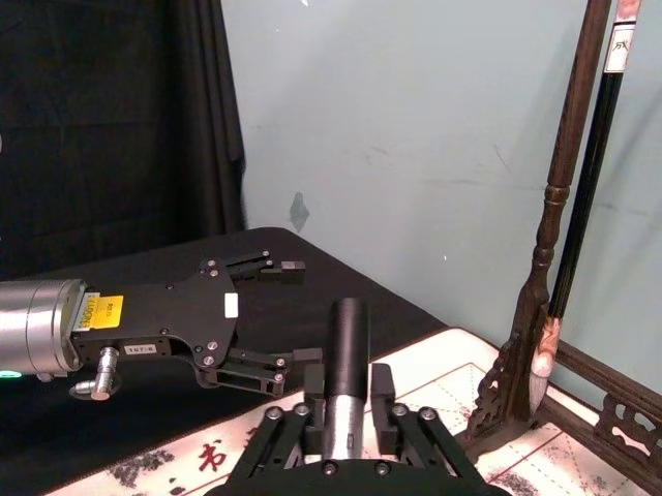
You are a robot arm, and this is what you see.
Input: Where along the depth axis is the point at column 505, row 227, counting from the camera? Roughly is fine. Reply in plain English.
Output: The depth is 403mm.
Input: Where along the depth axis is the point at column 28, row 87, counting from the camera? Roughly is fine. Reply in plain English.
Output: The depth is 672mm.
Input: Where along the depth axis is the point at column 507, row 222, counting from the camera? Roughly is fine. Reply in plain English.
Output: The depth is 400mm.
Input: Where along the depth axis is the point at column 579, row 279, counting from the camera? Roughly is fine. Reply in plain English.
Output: The depth is 349mm.
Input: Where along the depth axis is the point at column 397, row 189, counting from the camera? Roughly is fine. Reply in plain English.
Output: The depth is 520mm.
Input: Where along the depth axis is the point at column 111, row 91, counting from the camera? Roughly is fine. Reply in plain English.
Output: The depth is 749mm.
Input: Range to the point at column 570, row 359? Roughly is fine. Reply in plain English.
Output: 258mm, roughly.
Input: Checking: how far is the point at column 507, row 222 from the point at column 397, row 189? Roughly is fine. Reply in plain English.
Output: It's about 157mm.
